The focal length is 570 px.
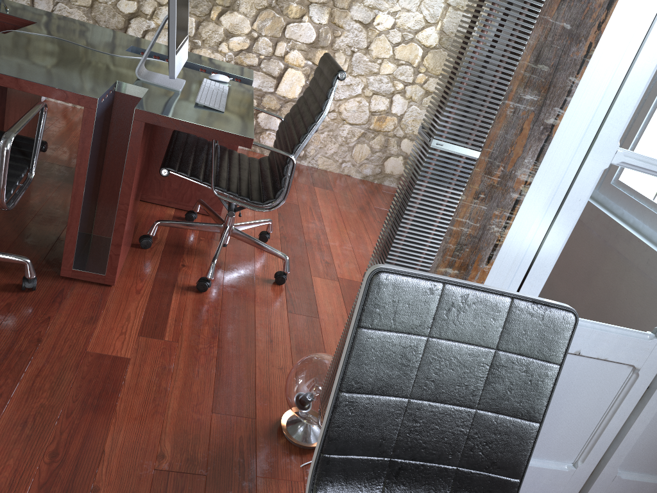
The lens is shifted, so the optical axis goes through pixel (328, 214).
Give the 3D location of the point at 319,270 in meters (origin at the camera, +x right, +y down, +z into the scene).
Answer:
(-0.05, 0.28, 2.89)

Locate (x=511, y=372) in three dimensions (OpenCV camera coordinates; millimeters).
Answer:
(345, 298, 1072)

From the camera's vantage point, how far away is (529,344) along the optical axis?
3.50 ft

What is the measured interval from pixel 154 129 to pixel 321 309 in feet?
4.00

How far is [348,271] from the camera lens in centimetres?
298

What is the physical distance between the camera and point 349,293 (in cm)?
277

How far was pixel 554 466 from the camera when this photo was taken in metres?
1.72

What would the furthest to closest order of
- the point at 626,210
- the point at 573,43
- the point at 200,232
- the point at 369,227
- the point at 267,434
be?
the point at 369,227 → the point at 200,232 → the point at 267,434 → the point at 626,210 → the point at 573,43

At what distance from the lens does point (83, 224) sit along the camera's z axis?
220 cm

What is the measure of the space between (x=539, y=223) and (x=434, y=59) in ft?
9.94

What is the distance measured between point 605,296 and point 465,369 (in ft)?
2.09

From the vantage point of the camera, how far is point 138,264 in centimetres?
244

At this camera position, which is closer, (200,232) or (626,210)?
(626,210)

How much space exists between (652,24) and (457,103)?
430mm

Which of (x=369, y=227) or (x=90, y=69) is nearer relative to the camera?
(x=90, y=69)

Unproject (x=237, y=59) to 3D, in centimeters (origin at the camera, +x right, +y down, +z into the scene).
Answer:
(-64, -109, 397)

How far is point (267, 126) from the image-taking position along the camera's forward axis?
4192mm

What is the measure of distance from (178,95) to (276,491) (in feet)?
4.90

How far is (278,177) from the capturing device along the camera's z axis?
2.45 m

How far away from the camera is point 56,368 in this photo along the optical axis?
5.84 ft

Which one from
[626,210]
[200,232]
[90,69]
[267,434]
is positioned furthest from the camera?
[200,232]

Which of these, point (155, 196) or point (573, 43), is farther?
point (155, 196)

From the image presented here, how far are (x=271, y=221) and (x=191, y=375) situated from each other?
1.12 meters
